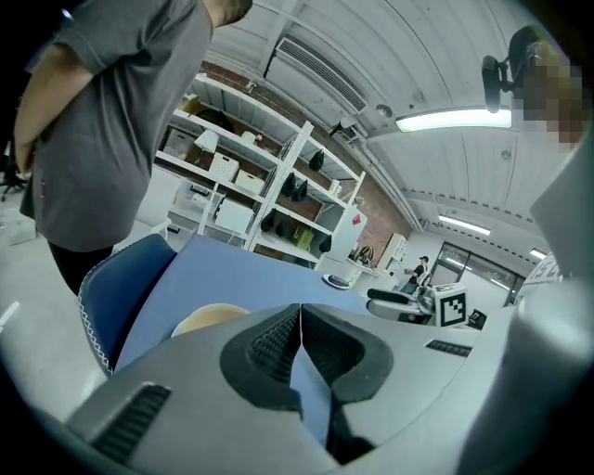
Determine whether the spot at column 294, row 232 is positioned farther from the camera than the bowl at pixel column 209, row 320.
Yes.
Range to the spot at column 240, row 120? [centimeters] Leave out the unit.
144
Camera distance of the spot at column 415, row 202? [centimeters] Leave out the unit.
312
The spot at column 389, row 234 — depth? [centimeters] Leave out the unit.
346
